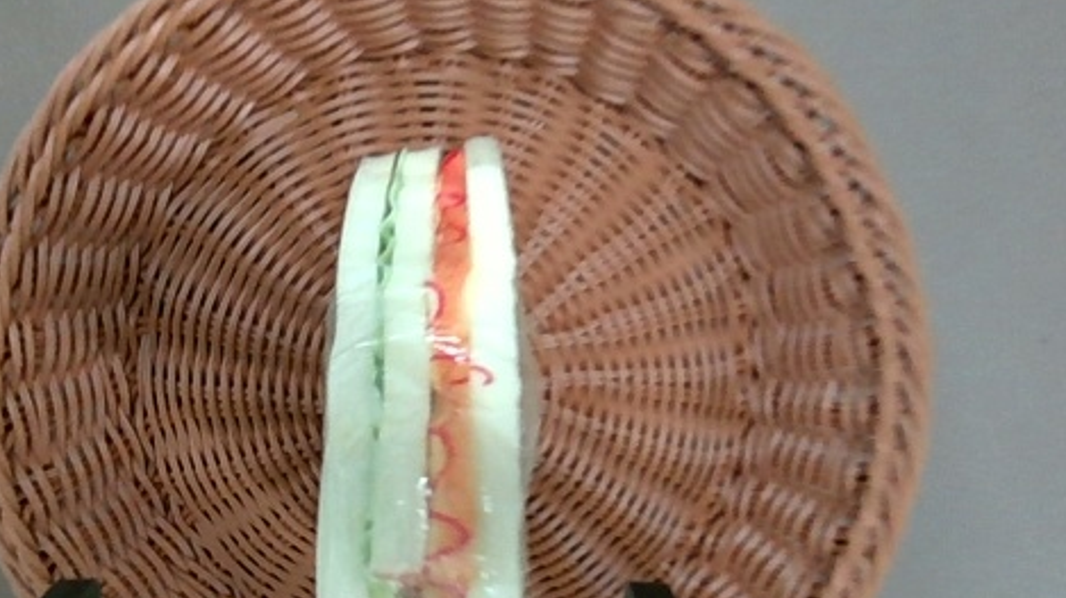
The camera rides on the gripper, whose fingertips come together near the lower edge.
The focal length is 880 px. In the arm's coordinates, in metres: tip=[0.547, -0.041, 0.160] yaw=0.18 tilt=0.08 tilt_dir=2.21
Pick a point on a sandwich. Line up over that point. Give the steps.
Sandwich: at (430, 414)
Where the gripper would land: (386, 530)
Gap right in the picture ~ 0.009 m
Gap up in the picture ~ 0.022 m
Picture right, in the arm's axes = (cos(yaw), sin(yaw)) = (cos(0.18), sin(0.18)) = (0.984, 0.179)
Picture up, in the arm's axes = (-sin(yaw), cos(yaw)) = (-0.179, 0.984)
Move = gap right * picture right + gap up * picture up = 0.009 * (0.984, 0.179) + 0.022 * (-0.179, 0.984) = (0.005, 0.023) m
Target = tip + move = (0.547, -0.041) + (0.005, 0.023) = (0.552, -0.018) m
Distance to move = sqrt(0.005**2 + 0.023**2) = 0.024 m
Lined up before moving (within 0.02 m)? 0.024 >= 0.02, so no
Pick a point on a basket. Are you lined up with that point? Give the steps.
Basket: at (726, 210)
Where the gripper would land: (386, 530)
Gap right in the picture ~ 0.106 m
Gap up in the picture ~ 0.072 m
Picture right, in the arm's axes = (cos(yaw), sin(yaw)) = (cos(0.18), sin(0.18)) = (0.984, 0.179)
Picture up, in the arm's axes = (-sin(yaw), cos(yaw)) = (-0.179, 0.984)
Move = gap right * picture right + gap up * picture up = 0.106 * (0.984, 0.179) + 0.072 * (-0.179, 0.984) = (0.091, 0.090) m
Target = tip + move = (0.547, -0.041) + (0.091, 0.090) = (0.638, 0.049) m
Distance to move = sqrt(0.091**2 + 0.090**2) = 0.128 m
Lined up (within 0.02 m)? 0.128 >= 0.02, so no
